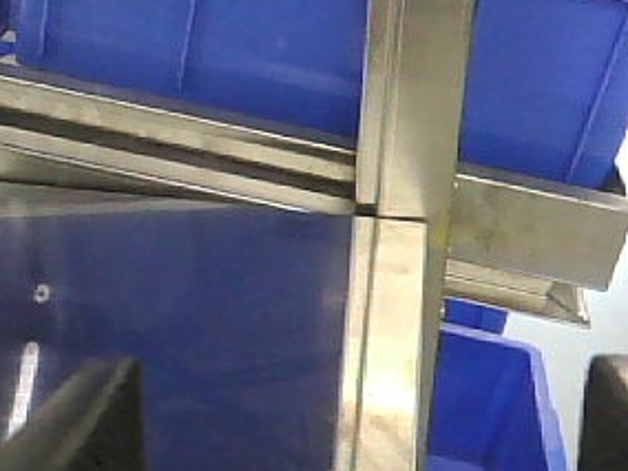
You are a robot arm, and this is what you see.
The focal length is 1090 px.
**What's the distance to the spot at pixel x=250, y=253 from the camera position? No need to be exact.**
Maybe 0.68 metres.

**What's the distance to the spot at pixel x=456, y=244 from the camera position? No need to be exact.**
Maybe 0.80 metres.

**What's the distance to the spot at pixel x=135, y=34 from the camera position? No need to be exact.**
Maybe 0.79 metres.

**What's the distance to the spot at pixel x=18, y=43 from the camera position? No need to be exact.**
Maybe 0.80 metres.

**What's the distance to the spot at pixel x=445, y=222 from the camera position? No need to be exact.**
Maybe 0.73 metres.

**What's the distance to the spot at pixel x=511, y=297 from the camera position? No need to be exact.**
Maybe 0.83 metres.

